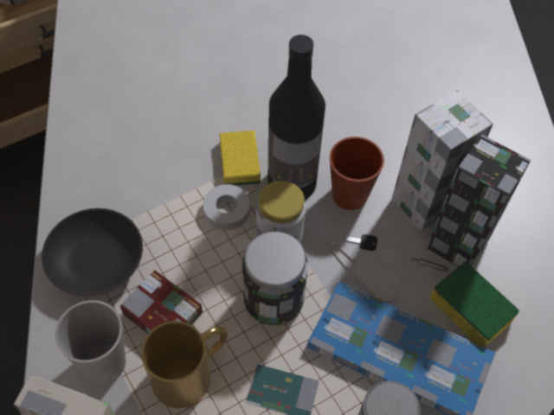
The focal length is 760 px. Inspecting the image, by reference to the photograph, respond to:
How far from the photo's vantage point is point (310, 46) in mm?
915

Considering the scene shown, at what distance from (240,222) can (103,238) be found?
20.0 centimetres

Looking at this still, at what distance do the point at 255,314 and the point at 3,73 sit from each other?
1.217m

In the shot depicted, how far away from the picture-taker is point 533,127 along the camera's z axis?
1238mm

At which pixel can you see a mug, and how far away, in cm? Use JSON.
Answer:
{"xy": [178, 360], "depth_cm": 101.4}

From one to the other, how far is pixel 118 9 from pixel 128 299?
23.07 inches

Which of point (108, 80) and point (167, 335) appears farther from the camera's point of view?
point (108, 80)

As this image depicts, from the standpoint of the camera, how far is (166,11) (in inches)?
53.51

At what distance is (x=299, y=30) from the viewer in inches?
52.80

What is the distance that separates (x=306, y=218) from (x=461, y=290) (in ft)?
0.821

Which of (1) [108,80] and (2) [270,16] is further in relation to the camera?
(2) [270,16]

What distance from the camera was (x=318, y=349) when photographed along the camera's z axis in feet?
3.339

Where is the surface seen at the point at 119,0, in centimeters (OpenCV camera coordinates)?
(-28.4, -37.3, 137.2)

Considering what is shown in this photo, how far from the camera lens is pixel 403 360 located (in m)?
1.003

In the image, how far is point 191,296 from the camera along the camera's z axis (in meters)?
1.067

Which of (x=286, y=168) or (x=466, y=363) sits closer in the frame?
(x=466, y=363)

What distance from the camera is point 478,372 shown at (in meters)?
0.996

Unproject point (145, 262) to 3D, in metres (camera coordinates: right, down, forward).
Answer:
(-0.188, 0.079, 1.094)
